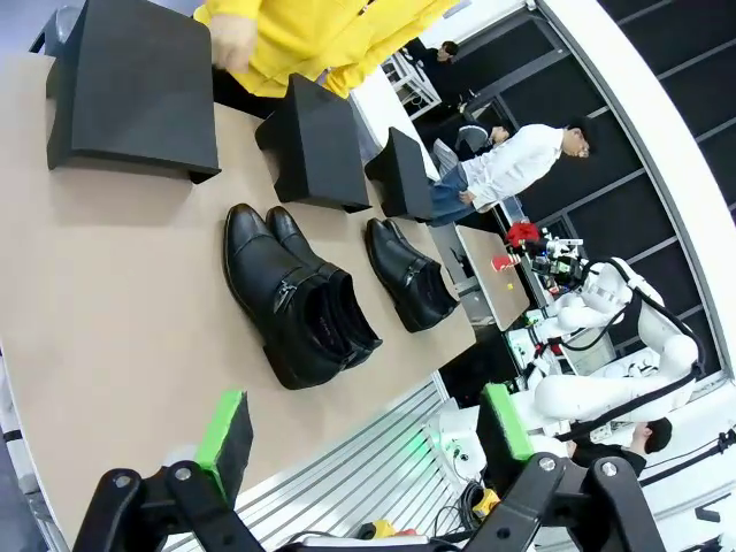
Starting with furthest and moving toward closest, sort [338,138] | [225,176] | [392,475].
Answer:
[392,475] > [338,138] > [225,176]

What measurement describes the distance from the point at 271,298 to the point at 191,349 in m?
0.12

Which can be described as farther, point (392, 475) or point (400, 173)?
point (400, 173)

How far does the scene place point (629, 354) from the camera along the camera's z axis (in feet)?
11.84

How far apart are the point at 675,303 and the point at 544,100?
242.2 cm

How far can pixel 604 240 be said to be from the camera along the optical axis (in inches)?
144.96

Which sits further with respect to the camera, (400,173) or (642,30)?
(642,30)

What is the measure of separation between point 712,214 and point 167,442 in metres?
4.20

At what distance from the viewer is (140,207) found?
1.490 feet

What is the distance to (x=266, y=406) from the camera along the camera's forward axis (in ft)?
1.62

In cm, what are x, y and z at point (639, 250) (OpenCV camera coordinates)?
(267.8, -31.7, 348.3)

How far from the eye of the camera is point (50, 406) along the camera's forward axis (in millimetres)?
280

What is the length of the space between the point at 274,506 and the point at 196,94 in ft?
2.02

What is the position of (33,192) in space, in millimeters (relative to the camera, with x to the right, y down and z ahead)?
(-351, -95, 333)

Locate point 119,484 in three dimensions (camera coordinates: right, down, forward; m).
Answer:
(-0.066, 0.054, 0.088)

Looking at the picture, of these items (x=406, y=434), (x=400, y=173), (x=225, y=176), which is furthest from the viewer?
(x=400, y=173)

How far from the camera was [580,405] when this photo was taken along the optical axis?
88.3 cm

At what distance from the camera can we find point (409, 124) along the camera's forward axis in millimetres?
1783

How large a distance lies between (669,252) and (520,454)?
4314 millimetres

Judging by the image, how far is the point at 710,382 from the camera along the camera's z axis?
9.898 ft

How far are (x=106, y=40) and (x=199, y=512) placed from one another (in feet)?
1.67

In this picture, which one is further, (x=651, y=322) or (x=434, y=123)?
(x=434, y=123)

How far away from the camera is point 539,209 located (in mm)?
4007
